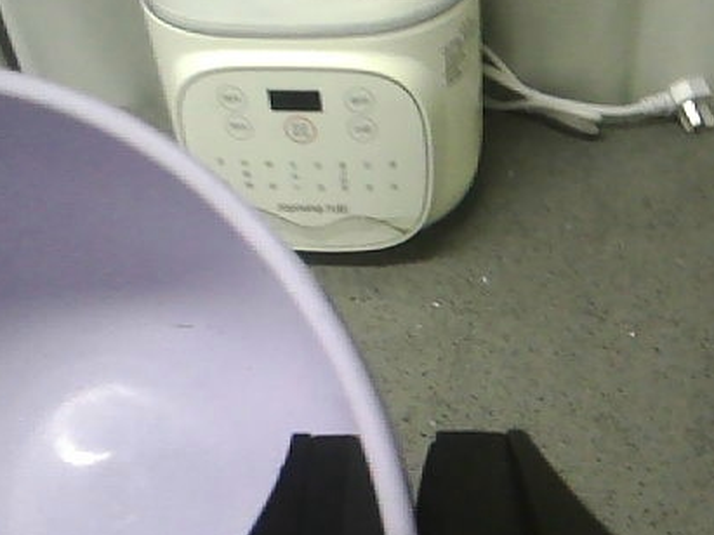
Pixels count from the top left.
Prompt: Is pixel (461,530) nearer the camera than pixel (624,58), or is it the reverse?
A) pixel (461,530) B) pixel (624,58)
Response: A) pixel (461,530)

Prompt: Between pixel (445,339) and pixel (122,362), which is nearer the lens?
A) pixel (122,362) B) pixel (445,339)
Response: A) pixel (122,362)

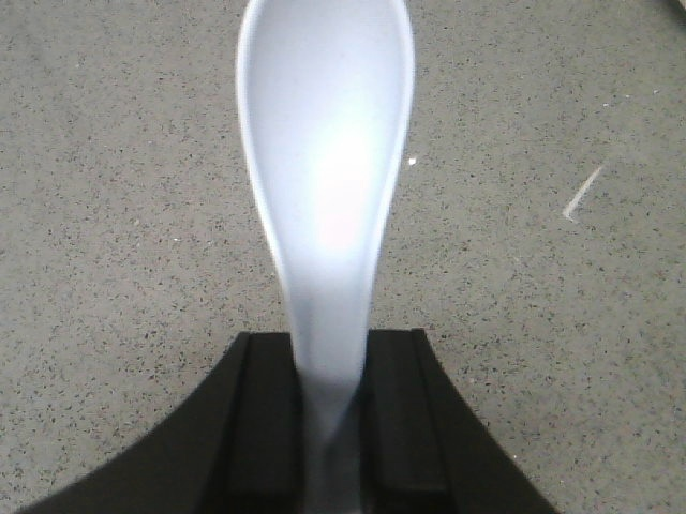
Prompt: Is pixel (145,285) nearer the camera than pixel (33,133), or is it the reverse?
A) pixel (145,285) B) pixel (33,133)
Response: A) pixel (145,285)

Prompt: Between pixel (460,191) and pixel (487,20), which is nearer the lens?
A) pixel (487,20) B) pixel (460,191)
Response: B) pixel (460,191)

